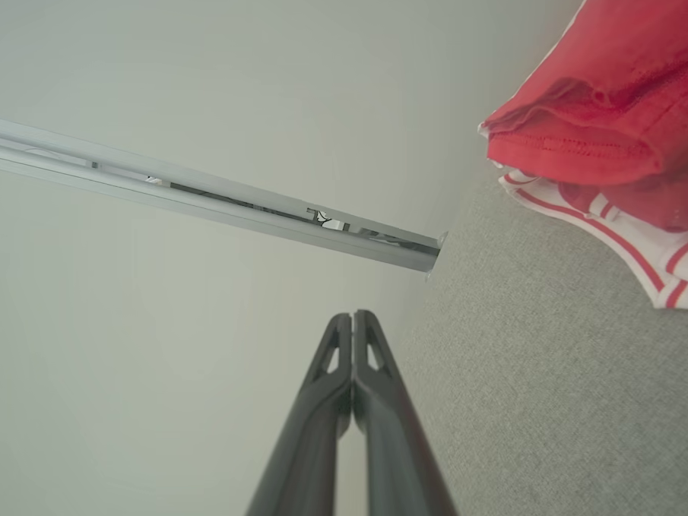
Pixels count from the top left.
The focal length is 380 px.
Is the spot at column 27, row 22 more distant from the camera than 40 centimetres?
yes
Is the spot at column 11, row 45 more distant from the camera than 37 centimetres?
yes
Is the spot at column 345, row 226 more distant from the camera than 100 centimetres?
no
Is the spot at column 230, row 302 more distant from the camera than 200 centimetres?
no
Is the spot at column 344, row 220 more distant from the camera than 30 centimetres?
yes
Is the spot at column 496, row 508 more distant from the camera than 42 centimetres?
no
